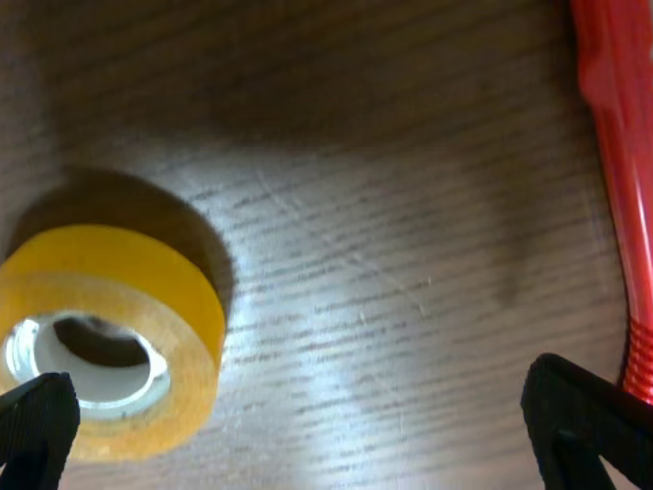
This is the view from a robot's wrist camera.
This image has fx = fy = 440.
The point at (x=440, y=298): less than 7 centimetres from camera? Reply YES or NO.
NO
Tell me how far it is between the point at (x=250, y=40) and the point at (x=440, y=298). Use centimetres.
approx. 7.2 centimetres
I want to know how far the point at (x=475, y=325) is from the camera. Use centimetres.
approx. 11.5 centimetres
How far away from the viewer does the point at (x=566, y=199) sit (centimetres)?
approx. 10.1 centimetres
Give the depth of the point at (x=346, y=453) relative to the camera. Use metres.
approx. 0.134 metres
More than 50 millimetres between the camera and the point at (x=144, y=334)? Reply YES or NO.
YES
